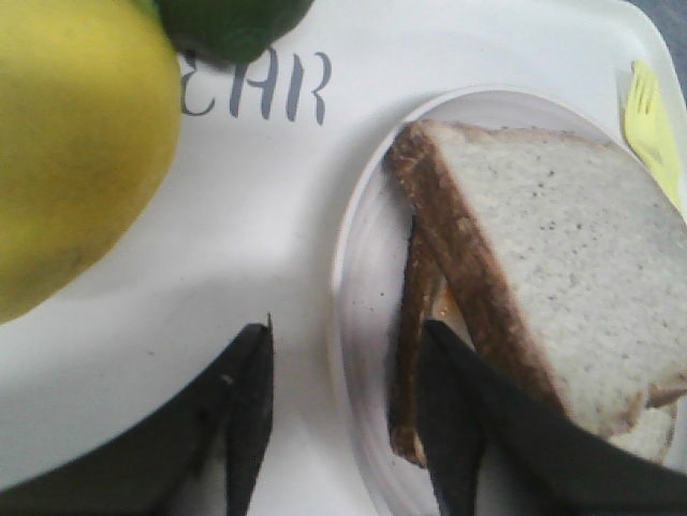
- I want to know how far the spot at pixel (342, 391) is from the camera.
- 6.7 inches
- What's the distance to the spot at pixel (604, 325) from the camera position?
- 6.3 inches
- camera to the spot at pixel (473, 102) distance pls
- 8.6 inches
- Okay, the spot at pixel (646, 58) versus the spot at pixel (435, 329): which one's closer to the camera?
- The spot at pixel (435, 329)
- Depth check: which is nearer the camera, the spot at pixel (668, 84) or the spot at pixel (117, 65)?
- The spot at pixel (117, 65)
- how far the spot at pixel (646, 58) from the spot at pixel (435, 329)
- 11.0 inches
